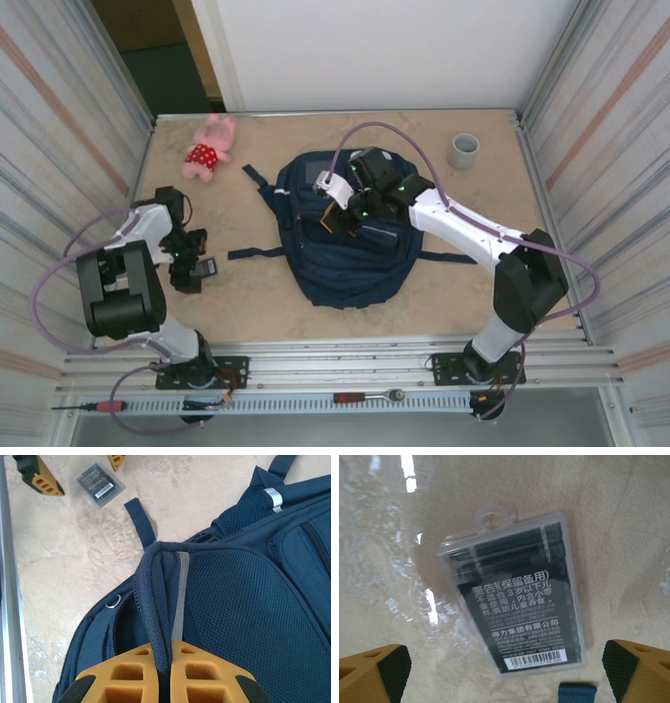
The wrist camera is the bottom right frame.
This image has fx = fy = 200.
| the black label at 515,599 grasp width (m) | 0.049 |
